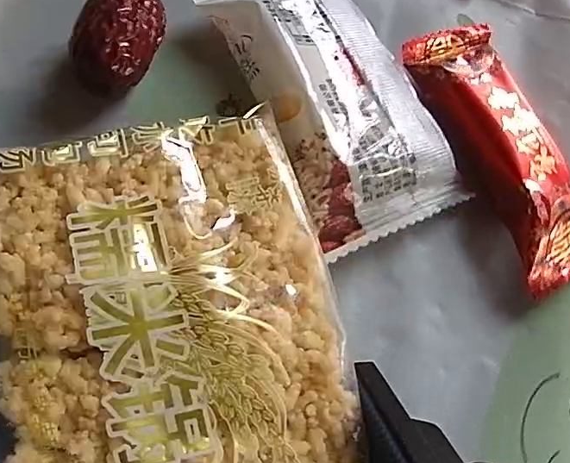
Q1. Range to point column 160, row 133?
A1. about 106 mm

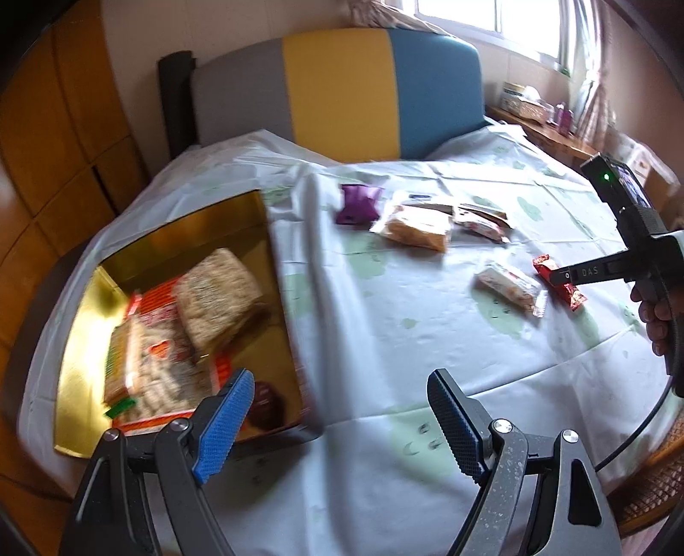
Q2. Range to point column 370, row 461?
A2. about 148 mm

